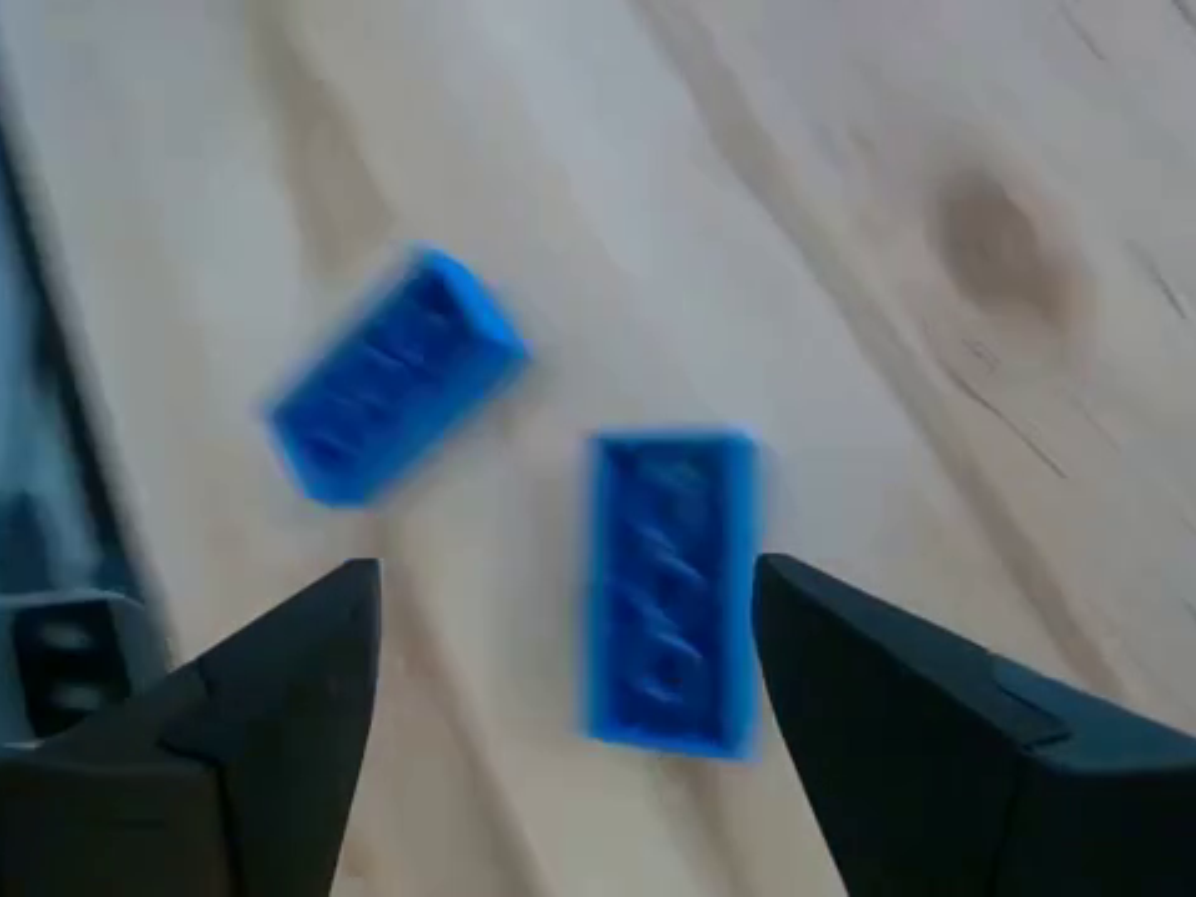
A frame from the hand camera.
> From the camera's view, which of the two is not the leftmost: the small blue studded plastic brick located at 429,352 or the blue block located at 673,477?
the blue block
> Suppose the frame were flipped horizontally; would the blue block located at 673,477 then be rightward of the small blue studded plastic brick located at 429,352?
no
